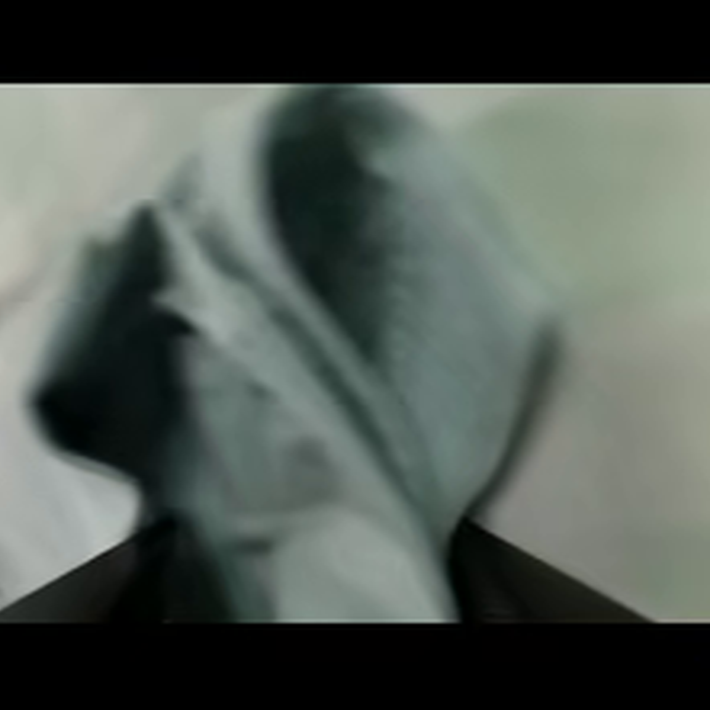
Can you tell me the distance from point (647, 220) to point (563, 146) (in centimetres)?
1.9

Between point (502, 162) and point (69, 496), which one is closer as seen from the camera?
point (502, 162)

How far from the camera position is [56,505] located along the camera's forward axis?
267mm

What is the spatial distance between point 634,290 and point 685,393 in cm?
1.9

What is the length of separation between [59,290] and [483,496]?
0.485ft

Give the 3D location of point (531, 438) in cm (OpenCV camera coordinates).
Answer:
(3.6, 1.7, 15.1)

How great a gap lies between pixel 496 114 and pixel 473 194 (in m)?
0.015

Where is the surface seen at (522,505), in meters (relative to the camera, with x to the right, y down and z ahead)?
(0.035, 0.031, 0.154)

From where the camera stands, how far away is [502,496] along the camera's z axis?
0.514 ft

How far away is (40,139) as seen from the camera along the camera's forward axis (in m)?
0.214

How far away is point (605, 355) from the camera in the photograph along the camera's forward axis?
0.443 ft

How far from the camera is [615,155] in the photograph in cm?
12.8

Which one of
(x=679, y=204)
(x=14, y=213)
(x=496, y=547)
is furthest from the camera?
(x=14, y=213)

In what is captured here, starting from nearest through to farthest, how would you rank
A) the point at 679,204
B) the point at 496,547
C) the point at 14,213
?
the point at 679,204
the point at 496,547
the point at 14,213

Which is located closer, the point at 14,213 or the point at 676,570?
the point at 676,570

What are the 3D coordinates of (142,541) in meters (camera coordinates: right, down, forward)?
(-0.050, 0.044, 0.169)

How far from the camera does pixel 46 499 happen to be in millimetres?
270

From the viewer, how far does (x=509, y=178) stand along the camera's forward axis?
14.0 cm

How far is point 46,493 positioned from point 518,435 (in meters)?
0.192

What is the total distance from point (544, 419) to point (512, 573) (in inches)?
1.38

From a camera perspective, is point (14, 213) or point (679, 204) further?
point (14, 213)

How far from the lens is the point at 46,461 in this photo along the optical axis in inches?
10.30

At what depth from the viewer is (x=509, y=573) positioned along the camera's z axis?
0.516ft
